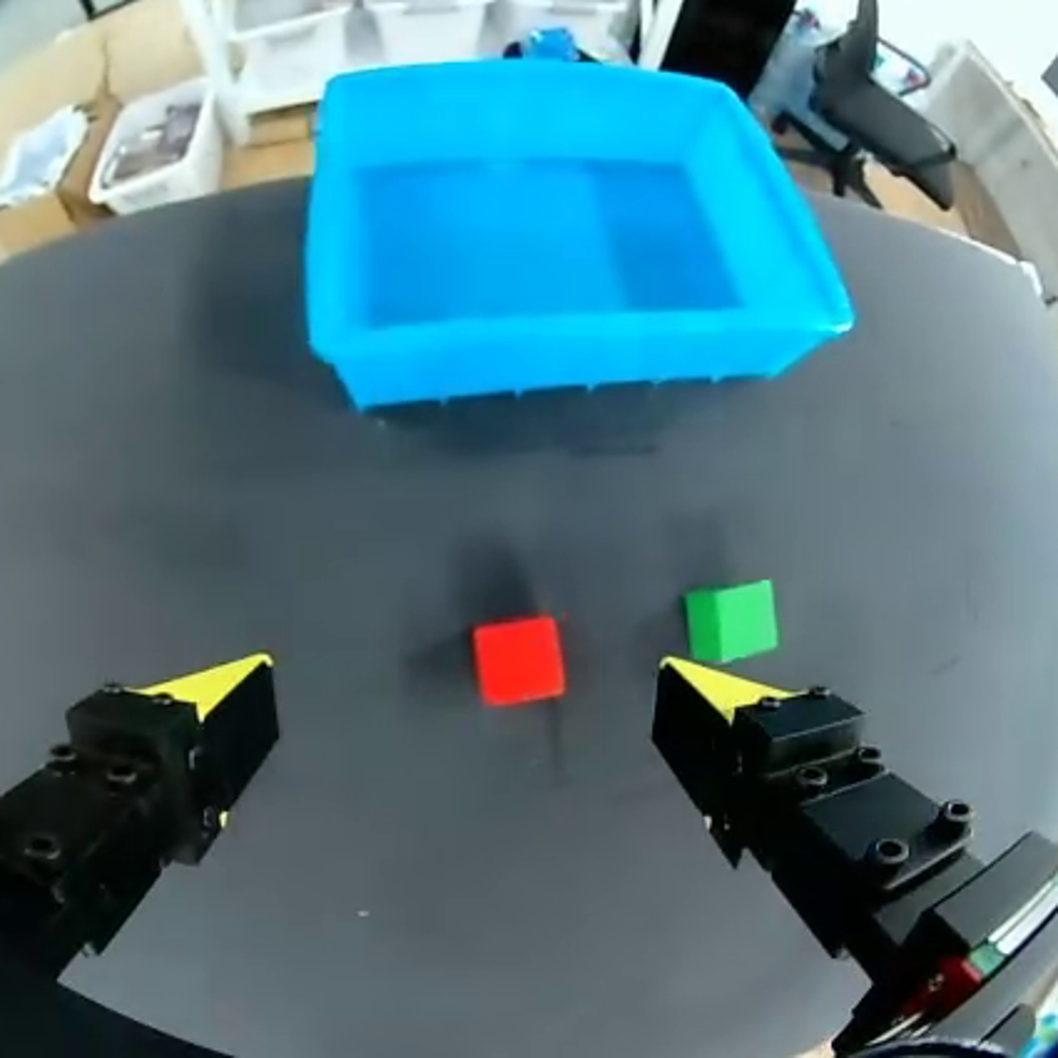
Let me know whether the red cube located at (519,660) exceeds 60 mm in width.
no
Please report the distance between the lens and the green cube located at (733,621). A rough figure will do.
191 mm
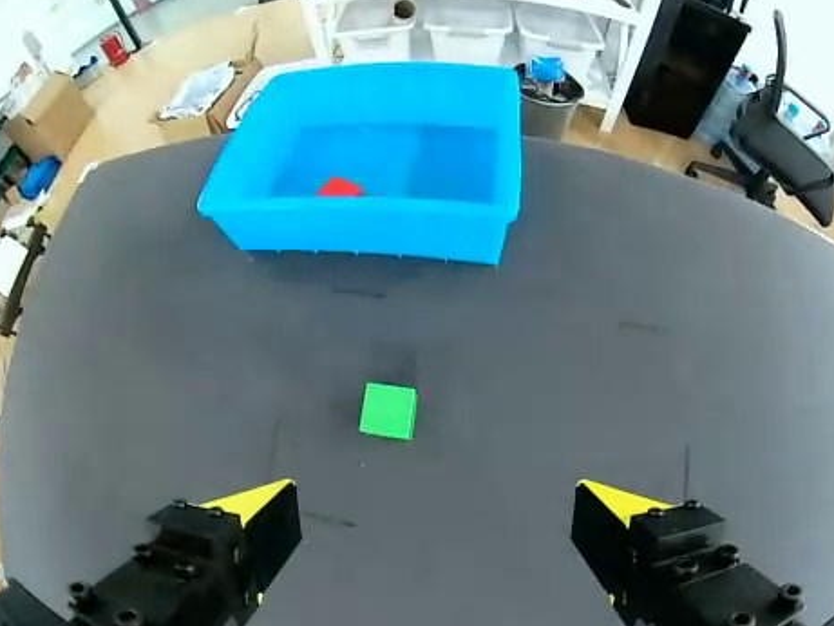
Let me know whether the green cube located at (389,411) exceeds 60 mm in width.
no
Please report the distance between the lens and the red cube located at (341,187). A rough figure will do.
258 mm
